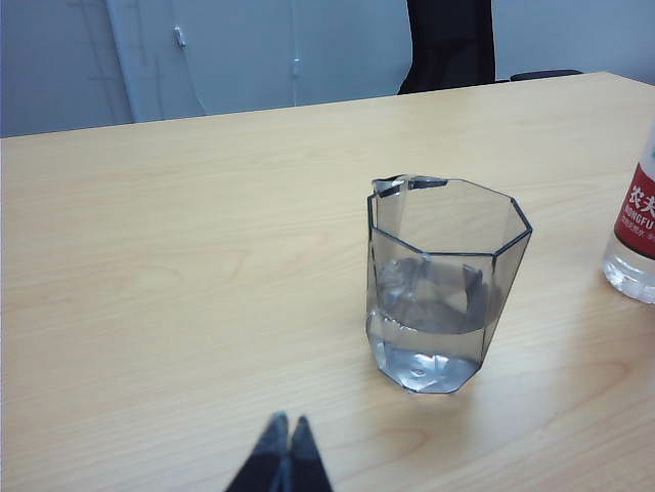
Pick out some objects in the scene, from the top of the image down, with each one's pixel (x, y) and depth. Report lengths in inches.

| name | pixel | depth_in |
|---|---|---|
| black office chair | [452, 43] | 54.5 |
| clear drinking glass | [445, 255] | 8.0 |

